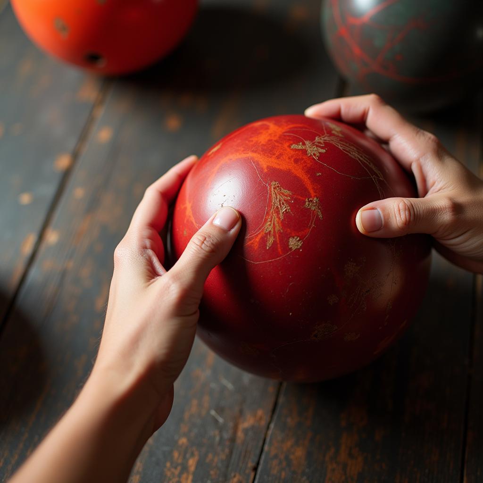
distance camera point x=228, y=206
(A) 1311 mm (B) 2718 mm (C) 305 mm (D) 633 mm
D
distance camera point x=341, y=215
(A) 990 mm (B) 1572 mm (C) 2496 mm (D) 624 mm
D
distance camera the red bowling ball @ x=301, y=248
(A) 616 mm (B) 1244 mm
A
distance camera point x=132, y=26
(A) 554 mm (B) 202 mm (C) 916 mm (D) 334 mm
C
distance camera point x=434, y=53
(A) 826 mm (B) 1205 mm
A
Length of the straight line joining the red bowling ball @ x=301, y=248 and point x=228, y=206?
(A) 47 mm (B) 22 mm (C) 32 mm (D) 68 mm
D
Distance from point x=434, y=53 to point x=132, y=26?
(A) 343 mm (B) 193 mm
A
